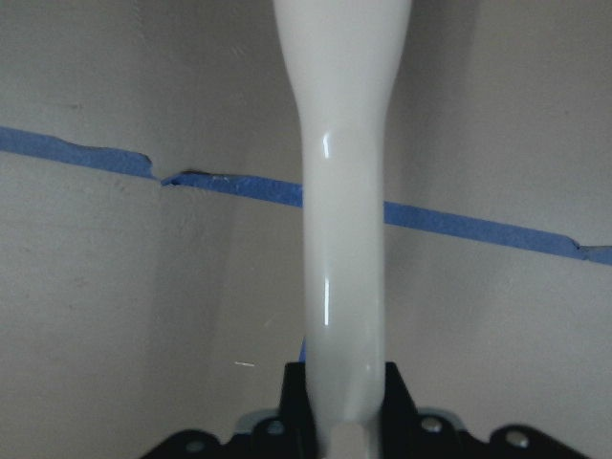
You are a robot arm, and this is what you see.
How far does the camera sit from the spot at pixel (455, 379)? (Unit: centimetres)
22.4 centimetres.
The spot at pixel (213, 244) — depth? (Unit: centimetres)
19.5 centimetres.
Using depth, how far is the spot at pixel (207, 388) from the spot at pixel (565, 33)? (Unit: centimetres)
22.3 centimetres.
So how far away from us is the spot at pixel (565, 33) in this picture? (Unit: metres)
0.168 metres.
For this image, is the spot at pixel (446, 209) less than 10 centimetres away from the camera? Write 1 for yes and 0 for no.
0
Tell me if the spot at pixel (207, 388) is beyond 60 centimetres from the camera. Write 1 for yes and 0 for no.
0
